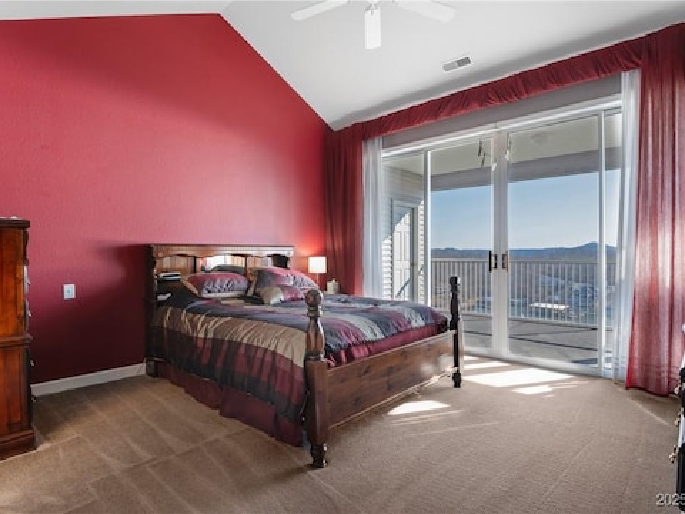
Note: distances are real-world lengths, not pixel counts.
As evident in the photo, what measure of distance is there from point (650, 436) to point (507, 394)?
945mm

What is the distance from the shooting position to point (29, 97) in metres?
3.22

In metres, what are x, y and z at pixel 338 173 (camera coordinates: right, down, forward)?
(-0.03, -1.12, 5.29)

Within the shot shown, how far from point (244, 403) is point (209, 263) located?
6.23 ft

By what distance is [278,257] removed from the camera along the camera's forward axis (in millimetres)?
4734

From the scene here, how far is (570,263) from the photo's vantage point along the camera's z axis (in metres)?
4.27

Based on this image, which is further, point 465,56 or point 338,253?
point 338,253

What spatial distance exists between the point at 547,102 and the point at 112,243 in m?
4.16

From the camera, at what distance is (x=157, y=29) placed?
3.85 m

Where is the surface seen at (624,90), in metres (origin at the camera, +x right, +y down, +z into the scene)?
(2.31, -1.36, 3.05)

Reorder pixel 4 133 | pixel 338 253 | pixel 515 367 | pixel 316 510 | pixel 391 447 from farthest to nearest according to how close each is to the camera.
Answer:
1. pixel 338 253
2. pixel 515 367
3. pixel 4 133
4. pixel 391 447
5. pixel 316 510

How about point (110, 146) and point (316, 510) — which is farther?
point (110, 146)

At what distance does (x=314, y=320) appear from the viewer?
214cm

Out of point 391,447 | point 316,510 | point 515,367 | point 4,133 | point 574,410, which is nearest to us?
point 316,510

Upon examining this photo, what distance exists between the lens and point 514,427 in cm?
242

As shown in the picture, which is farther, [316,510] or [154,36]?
[154,36]

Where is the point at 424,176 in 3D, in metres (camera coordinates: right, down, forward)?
(1.02, -0.99, 4.75)

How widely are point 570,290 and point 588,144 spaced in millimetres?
1660

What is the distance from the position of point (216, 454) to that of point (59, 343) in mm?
1994

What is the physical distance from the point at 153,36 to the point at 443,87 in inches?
114

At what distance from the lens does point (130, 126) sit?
12.2ft

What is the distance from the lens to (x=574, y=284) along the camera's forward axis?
425 centimetres

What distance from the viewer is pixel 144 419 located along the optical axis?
9.05 feet
